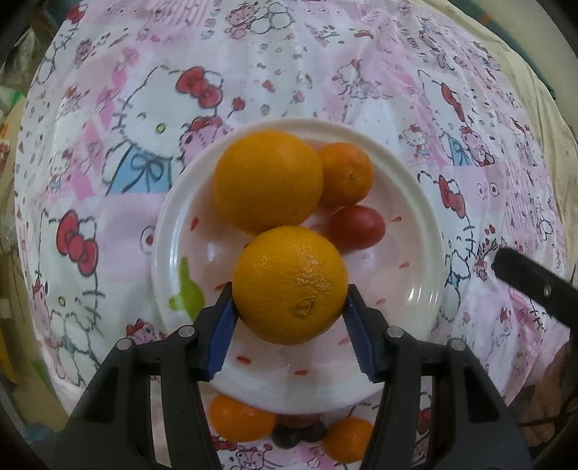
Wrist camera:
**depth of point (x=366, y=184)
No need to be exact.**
It's 14 centimetres away.

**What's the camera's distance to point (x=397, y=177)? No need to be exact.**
It's about 15 centimetres away.

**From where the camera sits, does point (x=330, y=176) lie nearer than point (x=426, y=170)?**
Yes

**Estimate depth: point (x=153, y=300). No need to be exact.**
It's roughly 12 centimetres from the lens.

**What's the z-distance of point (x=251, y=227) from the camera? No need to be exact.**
Point (x=251, y=227) sits about 12 centimetres away.

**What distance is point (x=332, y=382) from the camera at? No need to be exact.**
Maybe 12 centimetres.

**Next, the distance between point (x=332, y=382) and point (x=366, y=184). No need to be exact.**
Somewhere around 13 centimetres.

